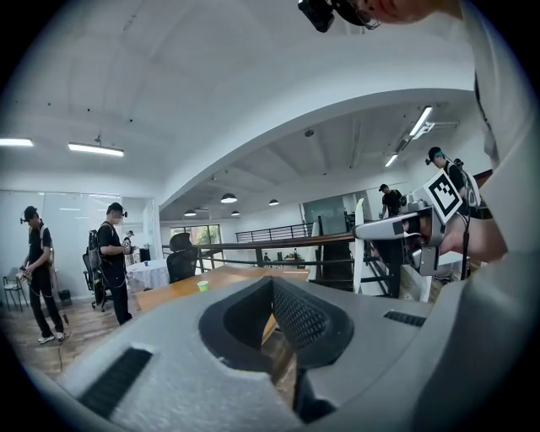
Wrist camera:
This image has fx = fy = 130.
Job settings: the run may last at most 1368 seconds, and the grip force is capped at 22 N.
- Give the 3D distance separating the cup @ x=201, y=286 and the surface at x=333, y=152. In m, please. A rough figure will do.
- ~5.8 m
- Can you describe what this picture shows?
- A wide fisheye view looks past a grey gripper with dark textured jaws into a bright room with a wooden table, railings and several people in dark clothes wearing gear on their heads.
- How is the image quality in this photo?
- The view is strongly curved by a fisheye lens, with dark corners and a slightly soft look.
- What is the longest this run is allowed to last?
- The run may last at most 1368 seconds.
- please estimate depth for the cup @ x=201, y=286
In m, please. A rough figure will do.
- ~0.7 m
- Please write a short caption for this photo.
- A gripper's view of people with head-mounted gear working in a white-walled indoor space.
